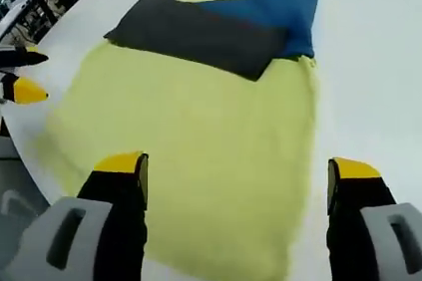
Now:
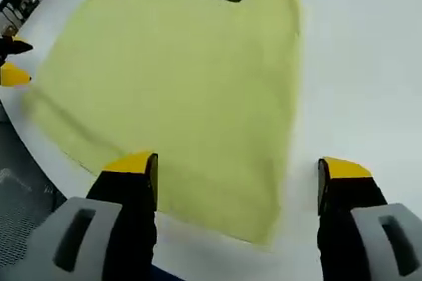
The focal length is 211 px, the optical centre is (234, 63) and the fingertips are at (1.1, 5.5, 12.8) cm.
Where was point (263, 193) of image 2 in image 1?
[271, 261]
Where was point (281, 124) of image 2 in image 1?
[294, 206]
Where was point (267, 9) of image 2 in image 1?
[284, 92]
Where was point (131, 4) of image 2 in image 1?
[142, 64]
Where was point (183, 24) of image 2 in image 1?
[199, 103]
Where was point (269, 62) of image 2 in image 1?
[285, 155]
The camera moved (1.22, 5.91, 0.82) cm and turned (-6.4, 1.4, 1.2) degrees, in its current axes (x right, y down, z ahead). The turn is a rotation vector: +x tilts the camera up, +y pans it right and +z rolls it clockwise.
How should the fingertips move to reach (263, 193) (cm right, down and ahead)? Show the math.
Same point in image 1: (271, 261)
Lens distortion: too large to triangulate
Estimated depth ~ 11.1 cm
Right of the camera ~ 1.8 cm
Down from the camera ~ 8.0 cm
Offset = (right, down, depth) - fingertips = (1.8, 8.0, 11.1) - (1.1, 5.5, 12.8) = (0.7, 2.5, -1.7) cm
If I closed now, would that point be between the fingertips? no
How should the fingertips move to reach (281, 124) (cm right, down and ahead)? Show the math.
Same point in image 1: (294, 206)
Lens distortion: too large to triangulate
Estimated depth ~ 13.5 cm
Right of the camera ~ 3.2 cm
Down from the camera ~ 4.1 cm
Offset = (right, down, depth) - fingertips = (3.2, 4.1, 13.5) - (1.1, 5.5, 12.8) = (2.1, -1.4, 0.7) cm
If I closed now, would that point be between the fingertips? maybe
